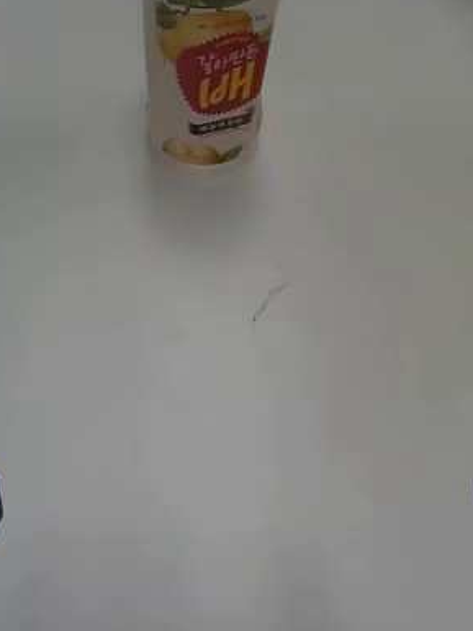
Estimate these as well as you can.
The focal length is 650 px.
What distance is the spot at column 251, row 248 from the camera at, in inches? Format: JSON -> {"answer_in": 15}
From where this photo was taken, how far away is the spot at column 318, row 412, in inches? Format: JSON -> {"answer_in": 13}
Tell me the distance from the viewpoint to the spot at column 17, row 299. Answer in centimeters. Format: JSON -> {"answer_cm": 34}
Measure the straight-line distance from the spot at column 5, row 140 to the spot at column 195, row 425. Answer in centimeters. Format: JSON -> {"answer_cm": 20}
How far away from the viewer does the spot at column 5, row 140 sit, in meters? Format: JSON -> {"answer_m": 0.37}
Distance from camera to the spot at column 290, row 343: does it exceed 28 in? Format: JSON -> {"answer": false}
